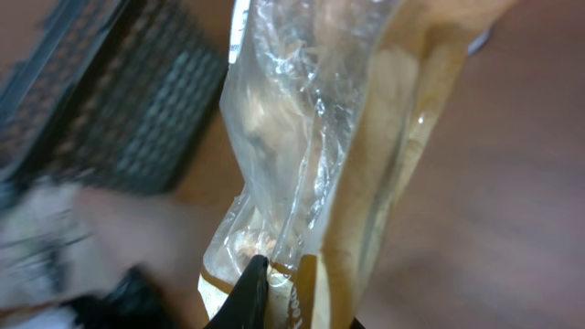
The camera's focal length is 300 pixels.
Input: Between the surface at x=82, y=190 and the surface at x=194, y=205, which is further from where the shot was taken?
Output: The surface at x=82, y=190.
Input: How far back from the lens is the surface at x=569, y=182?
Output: Approx. 329 mm.
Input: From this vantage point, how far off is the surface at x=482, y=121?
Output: Approx. 396 mm.
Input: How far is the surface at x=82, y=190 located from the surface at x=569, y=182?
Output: Approx. 1039 mm.
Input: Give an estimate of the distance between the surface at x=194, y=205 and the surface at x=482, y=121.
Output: Approx. 516 mm.
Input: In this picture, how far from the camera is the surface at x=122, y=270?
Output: Approx. 632 mm.
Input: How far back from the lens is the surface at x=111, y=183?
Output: Approx. 506 mm.
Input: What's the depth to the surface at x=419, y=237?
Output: Approx. 381 mm.
